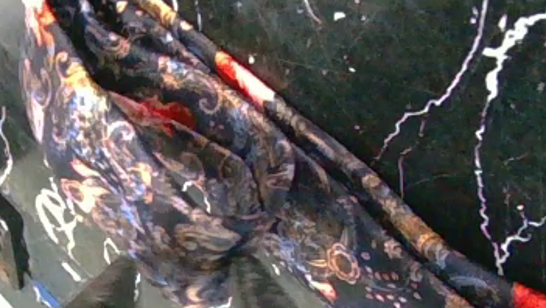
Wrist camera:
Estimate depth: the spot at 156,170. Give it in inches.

About 5in

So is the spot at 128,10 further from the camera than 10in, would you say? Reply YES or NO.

NO

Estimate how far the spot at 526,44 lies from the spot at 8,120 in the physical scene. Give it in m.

About 0.22m

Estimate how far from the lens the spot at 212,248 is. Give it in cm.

About 14cm

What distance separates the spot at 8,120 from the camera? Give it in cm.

About 28cm

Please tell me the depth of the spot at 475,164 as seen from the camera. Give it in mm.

About 133mm

